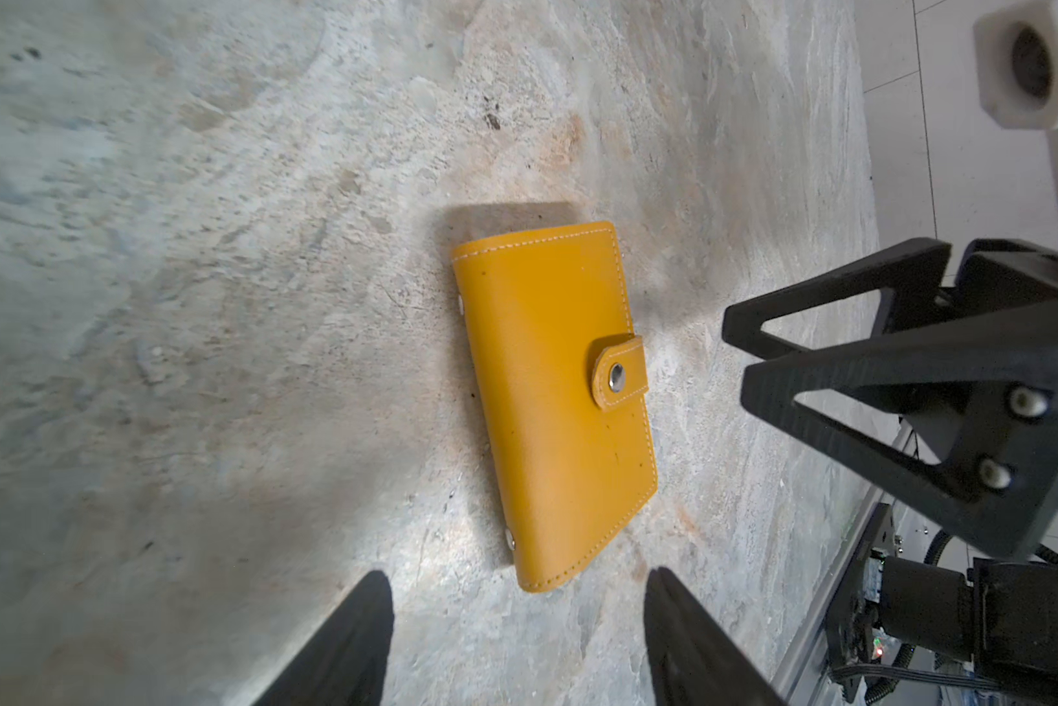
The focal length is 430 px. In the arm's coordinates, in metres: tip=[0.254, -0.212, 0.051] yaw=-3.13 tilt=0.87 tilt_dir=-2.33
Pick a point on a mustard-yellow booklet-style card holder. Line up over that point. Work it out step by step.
Mustard-yellow booklet-style card holder: at (541, 283)
Going straight down, the gripper lands at: (414, 542)
Gap right in the picture ~ 0.030 m
Gap up in the picture ~ 0.073 m
Picture right, in the arm's axes = (cos(yaw), sin(yaw)) = (cos(-3.13), sin(-3.13)) = (-1.000, -0.012)
Picture up, in the arm's axes = (-sin(yaw), cos(yaw)) = (0.012, -1.000)
Move = gap right * picture right + gap up * picture up = 0.030 * (-1.000, -0.012) + 0.073 * (0.012, -1.000) = (-0.029, -0.073) m
Goal = tip + move = (0.254, -0.212) + (-0.029, -0.073) = (0.225, -0.285) m
Distance to move = sqrt((-0.029)**2 + (-0.073)**2) = 0.079 m
Lined up before moving (within 0.02 m)? 0.079 >= 0.02, so no
